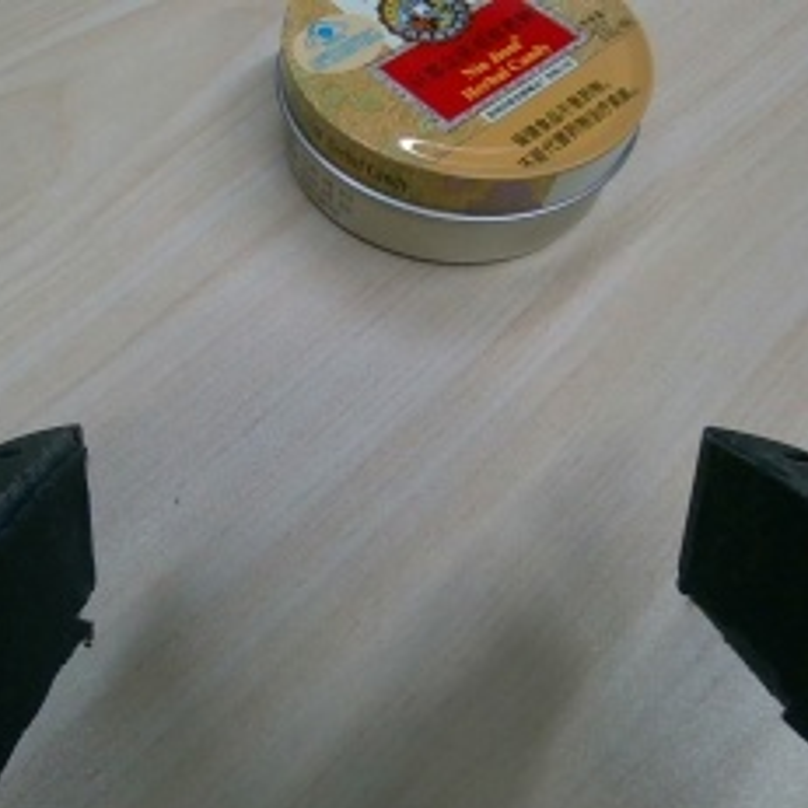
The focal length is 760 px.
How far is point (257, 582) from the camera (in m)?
0.119
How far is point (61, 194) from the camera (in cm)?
15.2
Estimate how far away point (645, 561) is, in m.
0.122
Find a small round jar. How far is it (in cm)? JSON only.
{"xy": [463, 106], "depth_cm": 13.4}
